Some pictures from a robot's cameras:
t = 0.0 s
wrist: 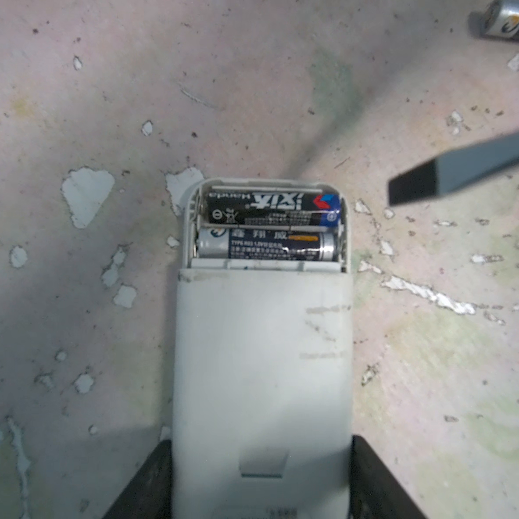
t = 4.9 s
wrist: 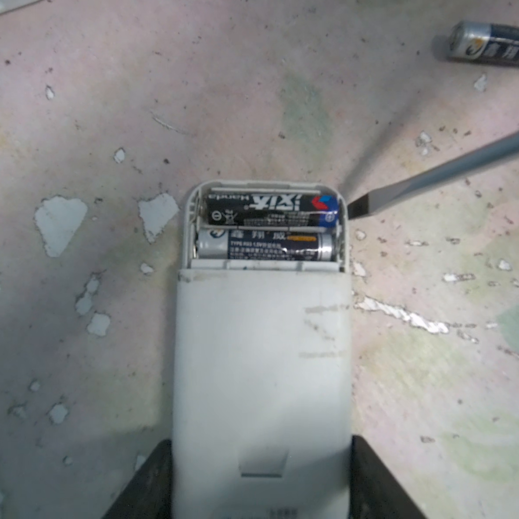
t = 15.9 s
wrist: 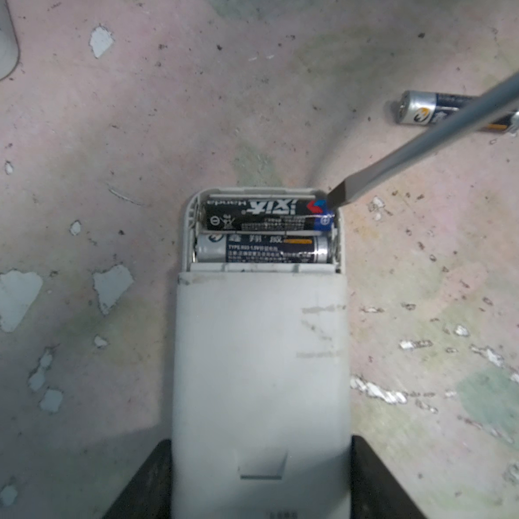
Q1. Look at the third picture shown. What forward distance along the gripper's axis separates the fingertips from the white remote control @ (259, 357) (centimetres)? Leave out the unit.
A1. 0.6

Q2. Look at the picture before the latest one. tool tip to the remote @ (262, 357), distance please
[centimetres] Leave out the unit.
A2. 3.1

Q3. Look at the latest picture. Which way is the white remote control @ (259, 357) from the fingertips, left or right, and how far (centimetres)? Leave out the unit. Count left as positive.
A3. -0.1

